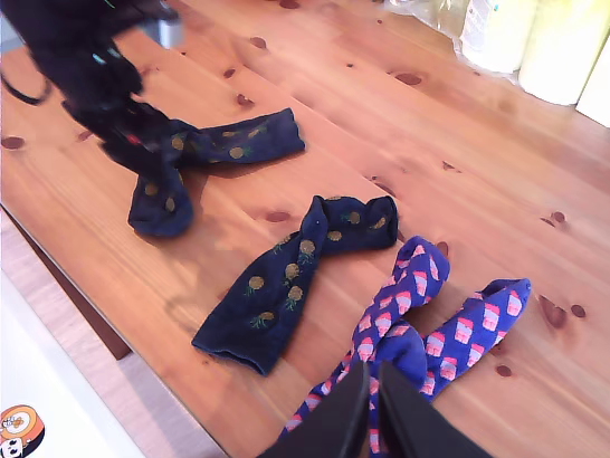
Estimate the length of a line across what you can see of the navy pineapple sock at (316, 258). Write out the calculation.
True size ≈ 23.0 cm
Opposite edges: (223, 356), (374, 199)
Size in pixels = √((374 - 223)² + (356 - 199)²) = 218 px
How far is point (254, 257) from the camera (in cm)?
53.9
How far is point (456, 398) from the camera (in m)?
0.450
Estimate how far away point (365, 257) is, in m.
0.542
